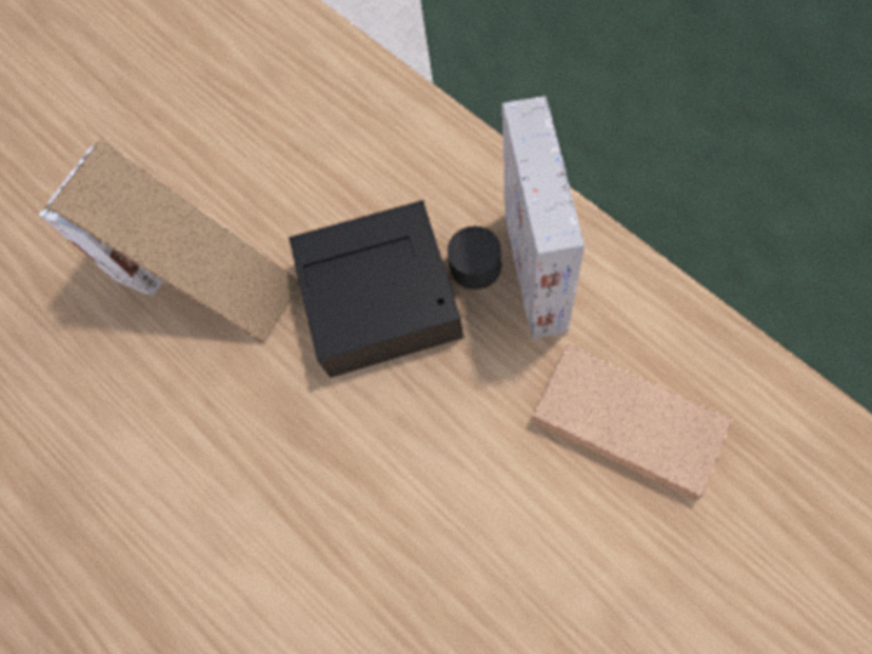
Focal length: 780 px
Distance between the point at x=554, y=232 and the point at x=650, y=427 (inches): 6.9
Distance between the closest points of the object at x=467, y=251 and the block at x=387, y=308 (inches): 0.2
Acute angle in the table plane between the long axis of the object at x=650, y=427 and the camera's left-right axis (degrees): 28
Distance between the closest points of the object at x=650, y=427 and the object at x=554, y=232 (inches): 0.6
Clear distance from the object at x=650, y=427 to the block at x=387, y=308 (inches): 3.0
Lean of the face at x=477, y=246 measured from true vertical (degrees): 90
